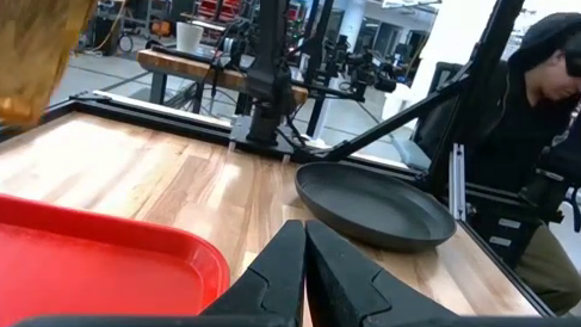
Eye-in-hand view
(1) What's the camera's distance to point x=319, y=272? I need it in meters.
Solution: The camera is separated from point x=319, y=272 by 0.084 m.
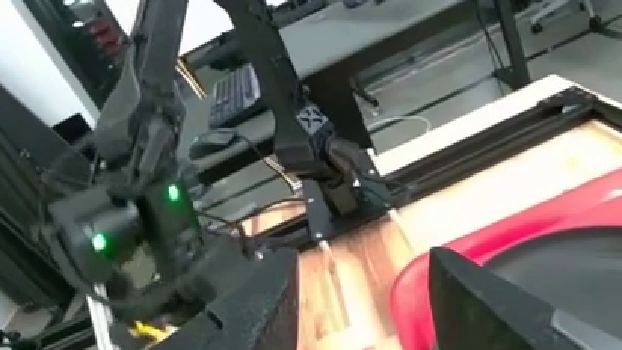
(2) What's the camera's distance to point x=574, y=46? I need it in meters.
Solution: The camera is separated from point x=574, y=46 by 2.880 m.
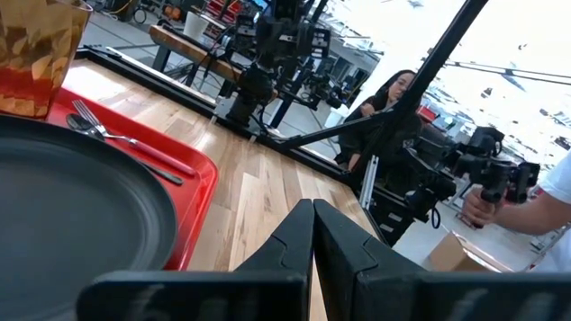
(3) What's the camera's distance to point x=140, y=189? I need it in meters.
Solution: The camera is separated from point x=140, y=189 by 0.336 m.
